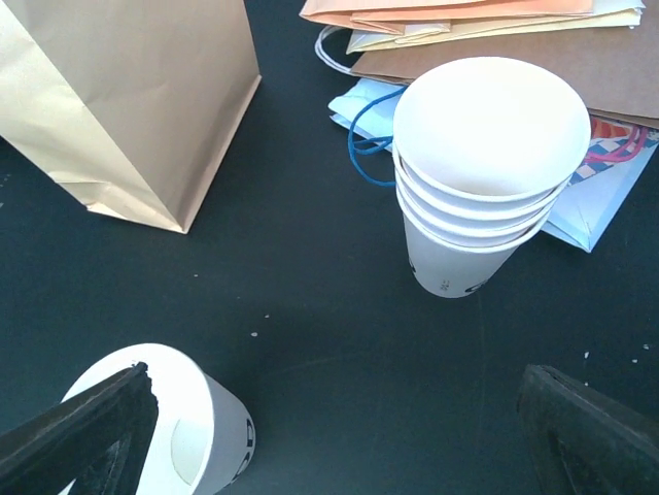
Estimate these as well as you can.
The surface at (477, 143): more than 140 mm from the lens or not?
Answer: yes
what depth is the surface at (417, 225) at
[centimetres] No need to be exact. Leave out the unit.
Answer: 22
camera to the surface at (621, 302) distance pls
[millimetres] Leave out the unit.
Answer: 295
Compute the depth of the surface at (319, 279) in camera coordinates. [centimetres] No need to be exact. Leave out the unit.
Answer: 34
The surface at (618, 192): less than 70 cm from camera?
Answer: yes
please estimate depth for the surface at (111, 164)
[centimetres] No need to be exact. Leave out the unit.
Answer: 29
